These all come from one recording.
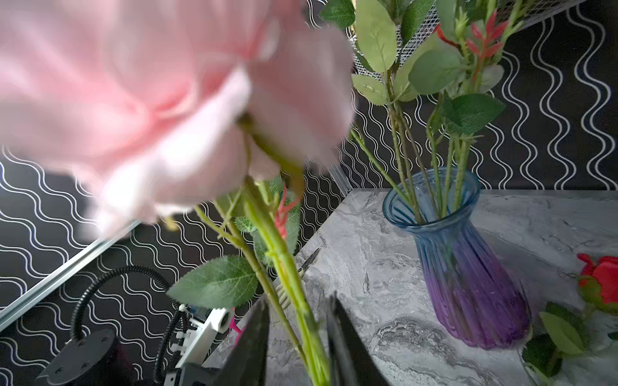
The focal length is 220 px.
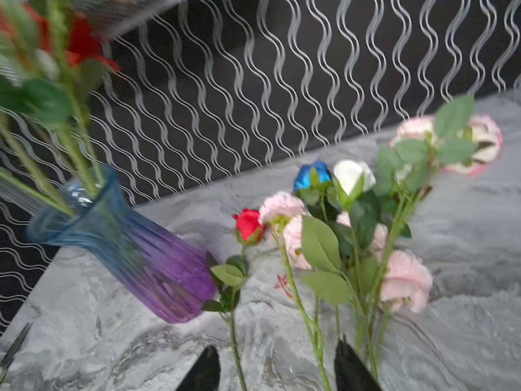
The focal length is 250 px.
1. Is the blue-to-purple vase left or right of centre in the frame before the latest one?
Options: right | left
right
